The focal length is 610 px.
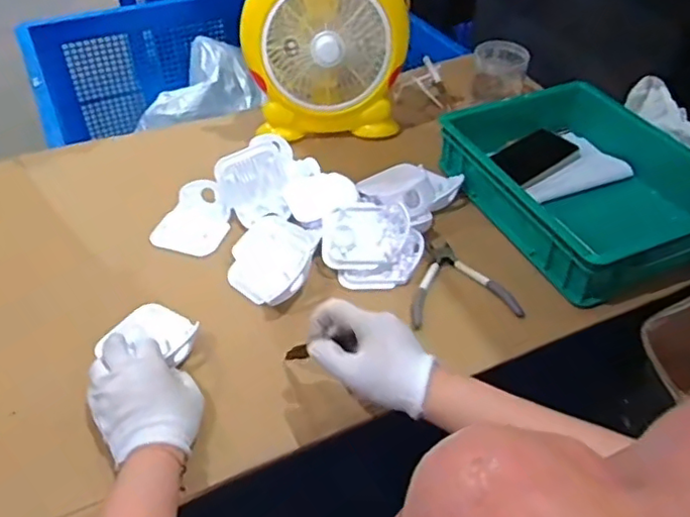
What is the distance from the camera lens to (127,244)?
763mm

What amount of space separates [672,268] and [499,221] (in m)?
0.21

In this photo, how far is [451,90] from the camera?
104.5cm

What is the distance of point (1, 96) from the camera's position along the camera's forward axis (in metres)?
1.79

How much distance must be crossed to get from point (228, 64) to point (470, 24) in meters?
0.55

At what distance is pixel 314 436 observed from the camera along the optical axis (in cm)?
58.8

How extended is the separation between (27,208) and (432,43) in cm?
81.2

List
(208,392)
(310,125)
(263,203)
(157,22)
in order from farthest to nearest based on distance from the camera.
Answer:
(157,22), (310,125), (263,203), (208,392)

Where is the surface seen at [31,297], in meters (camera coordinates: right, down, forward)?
(-0.349, 0.043, 0.683)

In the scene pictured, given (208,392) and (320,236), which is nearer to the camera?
(208,392)

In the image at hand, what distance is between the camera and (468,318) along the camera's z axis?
70.0cm

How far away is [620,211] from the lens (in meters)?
0.84

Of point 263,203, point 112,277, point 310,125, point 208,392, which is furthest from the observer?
point 310,125

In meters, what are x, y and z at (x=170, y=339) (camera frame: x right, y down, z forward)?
(-0.183, 0.086, 0.647)

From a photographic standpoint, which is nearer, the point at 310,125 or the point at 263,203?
the point at 263,203

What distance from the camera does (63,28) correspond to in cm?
131.0

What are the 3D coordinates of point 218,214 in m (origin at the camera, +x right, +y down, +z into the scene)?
(-0.167, -0.058, 0.807)

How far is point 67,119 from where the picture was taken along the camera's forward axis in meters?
1.37

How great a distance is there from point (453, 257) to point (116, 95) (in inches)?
40.95

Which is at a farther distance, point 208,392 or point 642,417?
point 642,417

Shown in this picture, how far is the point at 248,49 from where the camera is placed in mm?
880

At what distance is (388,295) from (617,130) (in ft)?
1.40

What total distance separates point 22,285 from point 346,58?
1.744 ft
